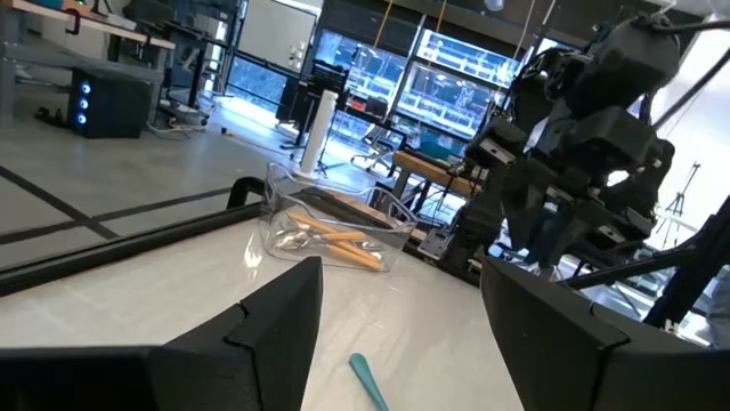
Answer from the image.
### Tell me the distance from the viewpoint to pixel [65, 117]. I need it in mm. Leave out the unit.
2813

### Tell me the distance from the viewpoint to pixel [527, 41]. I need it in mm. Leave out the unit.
3908

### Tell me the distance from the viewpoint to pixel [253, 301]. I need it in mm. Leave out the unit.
75

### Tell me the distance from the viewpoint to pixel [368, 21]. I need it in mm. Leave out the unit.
4391

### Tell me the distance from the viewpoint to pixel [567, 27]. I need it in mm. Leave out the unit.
3695

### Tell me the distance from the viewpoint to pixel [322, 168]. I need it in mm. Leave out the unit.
3761

